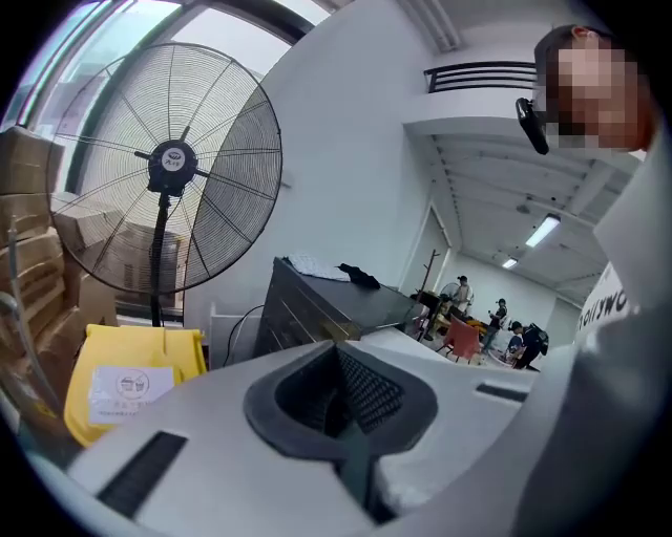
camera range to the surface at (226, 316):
653 mm
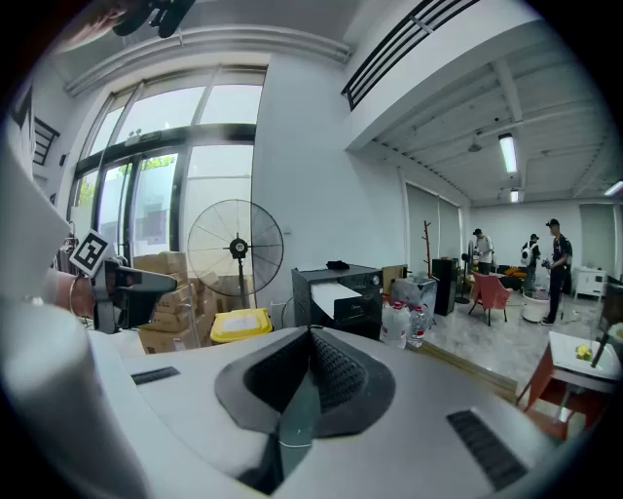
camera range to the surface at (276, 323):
1357 mm
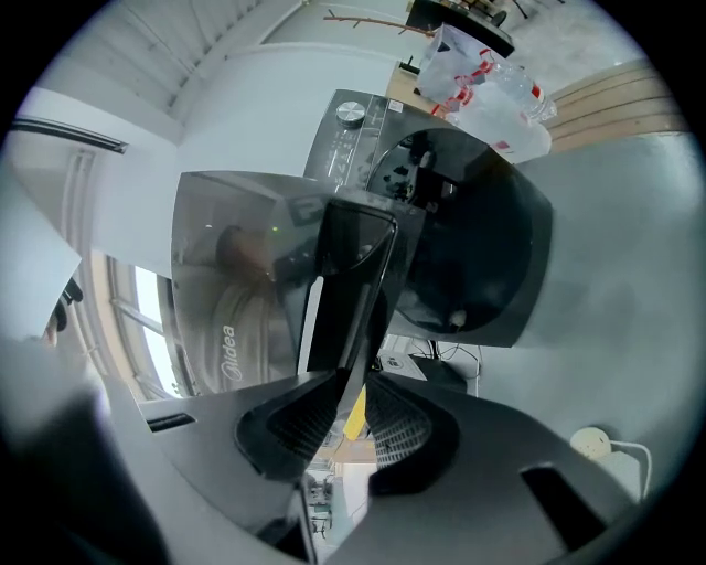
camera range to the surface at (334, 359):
101 mm
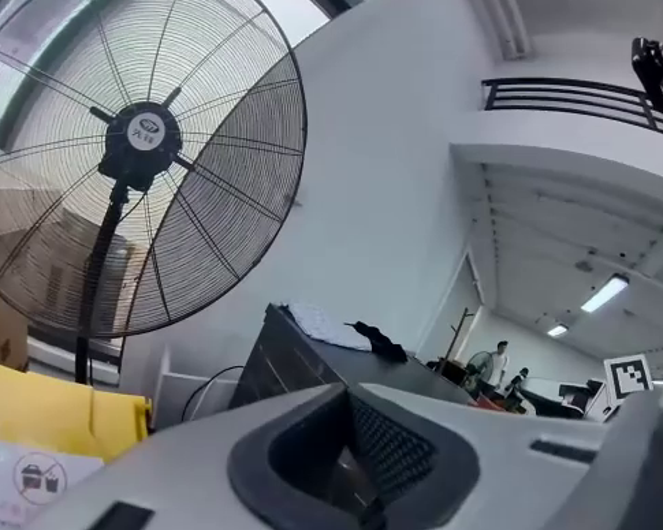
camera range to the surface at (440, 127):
1305 mm
